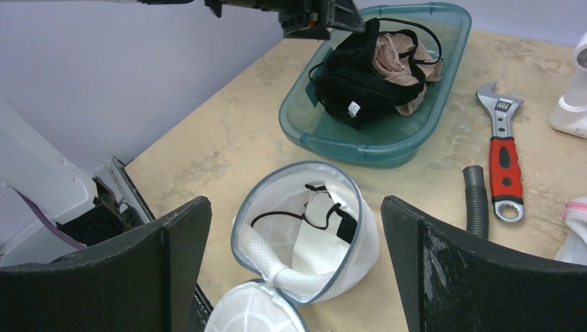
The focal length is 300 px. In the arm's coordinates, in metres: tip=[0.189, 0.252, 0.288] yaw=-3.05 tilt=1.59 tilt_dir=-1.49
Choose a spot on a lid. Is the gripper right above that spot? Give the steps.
Lid: pixel (251, 310)
Where the gripper would land: (371, 325)
Offset right in the image: about -0.136 m
Offset up in the image: about 0.018 m
Image right, in the arm's axes = (cos(yaw), sin(yaw)) = (cos(-3.05), sin(-3.05)) = (-0.996, -0.091)
Image up, in the arm's axes = (-sin(yaw), cos(yaw)) = (0.091, -0.996)
Move = offset right * image right + offset up * image up = -0.136 * (-0.996, -0.091) + 0.018 * (0.091, -0.996) = (0.137, -0.006) m
Target = tip + move = (0.189, 0.252) + (0.137, -0.006) = (0.326, 0.246) m
Length of the move = sqrt(0.137^2 + (-0.006)^2) = 0.137 m
Lined up (within 0.02 m)? 0.137 >= 0.02, so no
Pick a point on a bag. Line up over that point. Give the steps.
Bag: pixel (357, 96)
Where the gripper would land: (371, 325)
Offset right in the image: about 0.038 m (measured in the arm's xy plane; from this camera angle, the point appears left of the landing spot)
Offset up in the image: about 0.297 m
Image right, in the arm's axes = (cos(yaw), sin(yaw)) = (cos(-3.05), sin(-3.05)) = (-0.996, -0.091)
Image up, in the arm's axes = (-sin(yaw), cos(yaw)) = (0.091, -0.996)
Move = offset right * image right + offset up * image up = 0.038 * (-0.996, -0.091) + 0.297 * (0.091, -0.996) = (-0.011, -0.299) m
Target = tip + move = (0.189, 0.252) + (-0.011, -0.299) = (0.178, -0.047) m
Length of the move = sqrt((-0.011)^2 + (-0.299)^2) = 0.299 m
Already lined up (within 0.02 m)? 0.299 >= 0.02, so no
